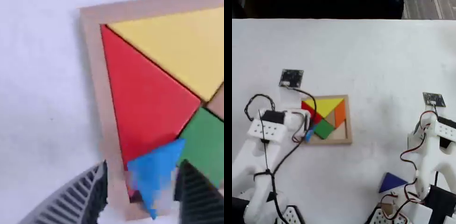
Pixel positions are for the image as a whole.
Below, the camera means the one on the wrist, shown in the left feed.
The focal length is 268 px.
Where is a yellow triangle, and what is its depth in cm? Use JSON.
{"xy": [195, 46], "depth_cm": 14.7}
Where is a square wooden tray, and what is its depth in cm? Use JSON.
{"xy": [102, 87], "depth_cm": 14.9}
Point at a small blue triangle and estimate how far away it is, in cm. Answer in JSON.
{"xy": [156, 171], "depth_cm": 13.6}
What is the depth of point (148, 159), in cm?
13.7
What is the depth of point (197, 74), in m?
0.15
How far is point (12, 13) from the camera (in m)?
0.15
